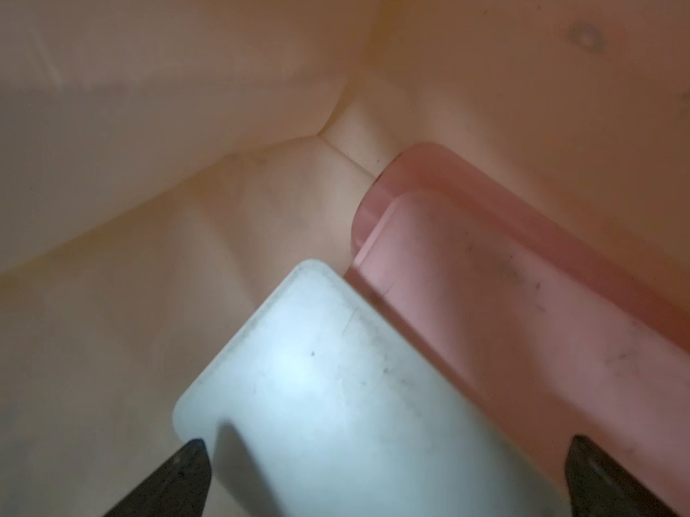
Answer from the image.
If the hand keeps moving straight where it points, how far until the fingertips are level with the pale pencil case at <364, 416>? ~1.5 centimetres
